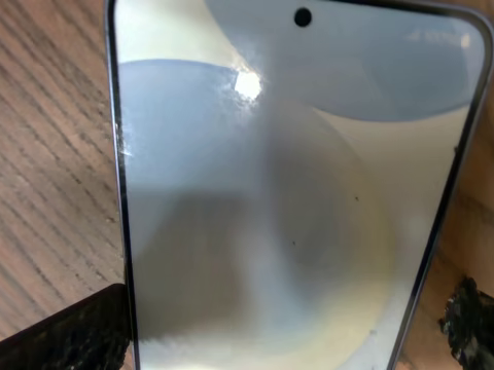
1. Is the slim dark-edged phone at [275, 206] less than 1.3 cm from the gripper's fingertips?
no
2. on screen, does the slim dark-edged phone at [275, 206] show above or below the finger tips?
above
